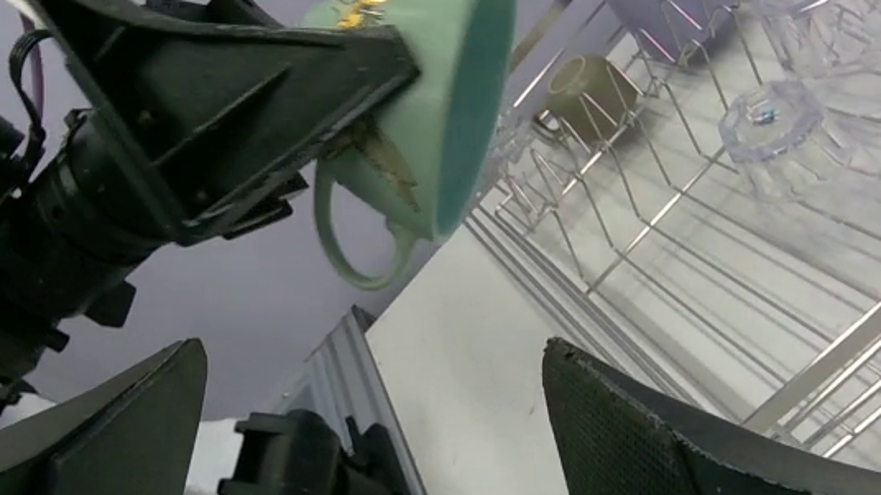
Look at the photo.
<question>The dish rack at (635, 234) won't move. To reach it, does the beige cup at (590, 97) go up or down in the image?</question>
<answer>down</answer>
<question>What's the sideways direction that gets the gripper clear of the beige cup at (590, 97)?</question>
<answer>left</answer>
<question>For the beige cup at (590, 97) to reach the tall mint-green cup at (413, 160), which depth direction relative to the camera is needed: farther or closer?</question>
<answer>closer</answer>
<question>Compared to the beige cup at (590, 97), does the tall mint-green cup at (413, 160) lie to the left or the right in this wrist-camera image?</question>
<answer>left</answer>
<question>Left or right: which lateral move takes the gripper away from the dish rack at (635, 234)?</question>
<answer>left</answer>
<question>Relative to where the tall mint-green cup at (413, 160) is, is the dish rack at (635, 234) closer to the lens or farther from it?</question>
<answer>farther</answer>
